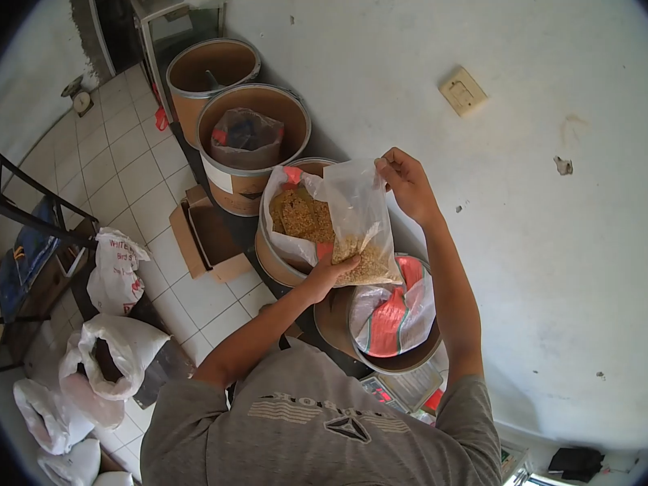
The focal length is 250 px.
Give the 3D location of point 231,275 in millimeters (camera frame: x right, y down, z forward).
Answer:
(-506, 174, 1289)

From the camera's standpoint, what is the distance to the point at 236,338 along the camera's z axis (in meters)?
0.394

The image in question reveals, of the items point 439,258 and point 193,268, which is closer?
point 439,258

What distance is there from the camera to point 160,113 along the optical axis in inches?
48.52

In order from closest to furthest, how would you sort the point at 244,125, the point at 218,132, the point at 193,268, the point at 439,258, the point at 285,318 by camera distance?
1. the point at 439,258
2. the point at 285,318
3. the point at 218,132
4. the point at 244,125
5. the point at 193,268

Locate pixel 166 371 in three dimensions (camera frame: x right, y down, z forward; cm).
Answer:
(-86.4, 68.7, 101.7)

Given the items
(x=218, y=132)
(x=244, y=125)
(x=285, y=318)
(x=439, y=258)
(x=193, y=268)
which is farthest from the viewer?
(x=193, y=268)

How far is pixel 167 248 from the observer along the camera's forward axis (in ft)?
3.942

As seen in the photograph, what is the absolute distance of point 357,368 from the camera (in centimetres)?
103.2

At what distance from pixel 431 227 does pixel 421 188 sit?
0.188 ft

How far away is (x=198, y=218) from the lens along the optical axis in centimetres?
115.9

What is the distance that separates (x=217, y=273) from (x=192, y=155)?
24.52 inches

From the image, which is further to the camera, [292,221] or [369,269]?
[292,221]

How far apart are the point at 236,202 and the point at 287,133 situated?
0.353 m

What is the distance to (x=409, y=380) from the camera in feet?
3.335

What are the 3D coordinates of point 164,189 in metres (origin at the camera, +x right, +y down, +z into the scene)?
(-1.011, -0.336, 1.314)

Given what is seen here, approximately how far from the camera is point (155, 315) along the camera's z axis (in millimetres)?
1085

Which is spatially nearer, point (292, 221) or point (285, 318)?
point (285, 318)

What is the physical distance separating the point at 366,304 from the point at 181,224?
104.8 centimetres

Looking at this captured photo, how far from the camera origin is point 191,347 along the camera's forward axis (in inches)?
47.37

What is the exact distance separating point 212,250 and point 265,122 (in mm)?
659

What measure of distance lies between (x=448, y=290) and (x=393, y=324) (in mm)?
373

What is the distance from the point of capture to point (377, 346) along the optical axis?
0.652 m
